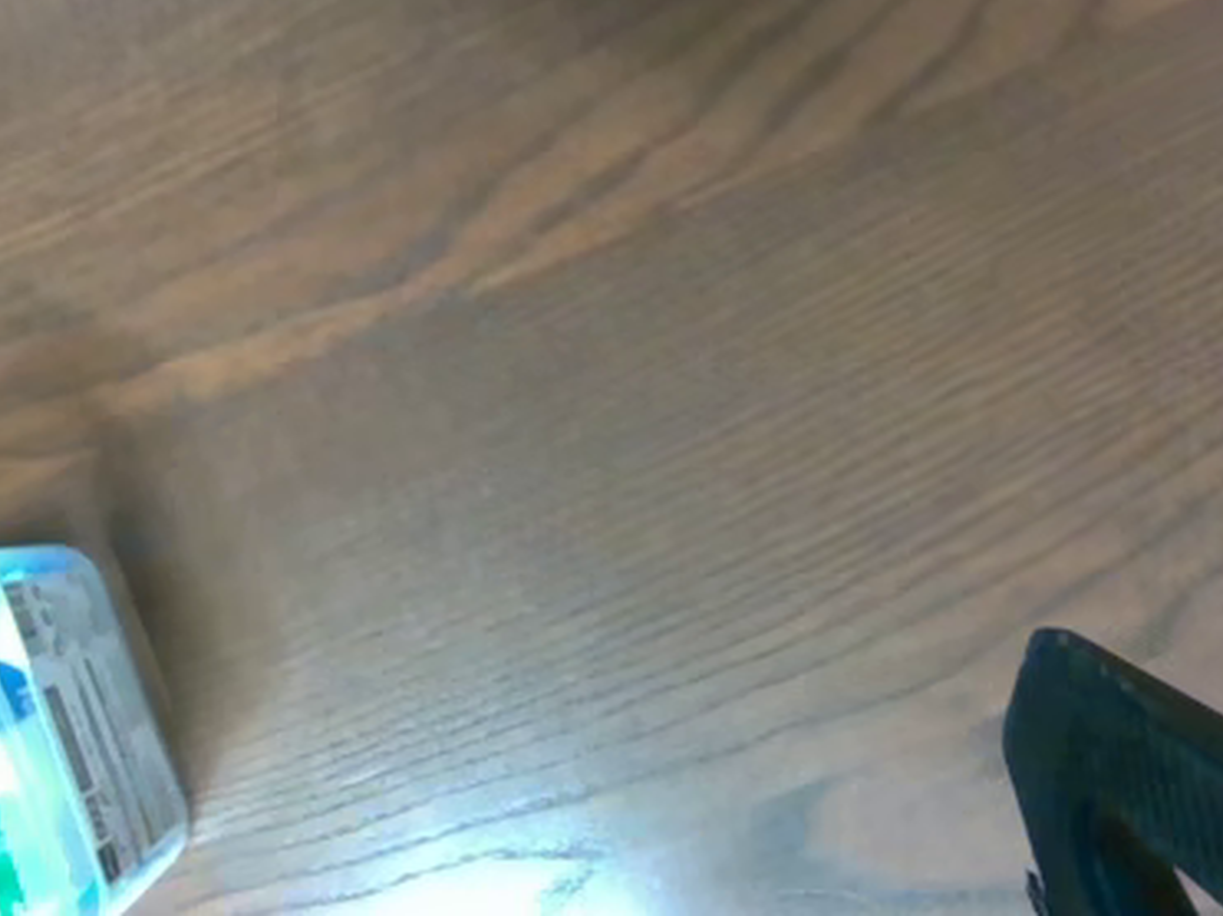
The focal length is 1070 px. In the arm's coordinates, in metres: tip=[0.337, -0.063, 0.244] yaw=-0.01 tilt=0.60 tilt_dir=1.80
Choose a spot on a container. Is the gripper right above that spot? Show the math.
Container: pixel (60, 831)
Where the gripper would land: (607, 551)
Gap right in the picture: about -0.144 m
Gap up in the picture: about -0.073 m
Picture right, in the arm's axes = (cos(yaw), sin(yaw)) = (cos(-0.01), sin(-0.01)) = (1.000, -0.010)
Picture up, in the arm's axes = (-sin(yaw), cos(yaw)) = (0.010, 1.000)
Move = gap right * picture right + gap up * picture up = -0.144 * (1.000, -0.010) + (-0.073) * (0.010, 1.000) = (-0.145, -0.072) m
New position = tip + move = (0.337, -0.063) + (-0.145, -0.072) = (0.192, -0.135) m
Length of the move = sqrt((-0.145)^2 + (-0.072)^2) = 0.162 m
Lined up (within 0.02 m)? 0.162 >= 0.02, so no
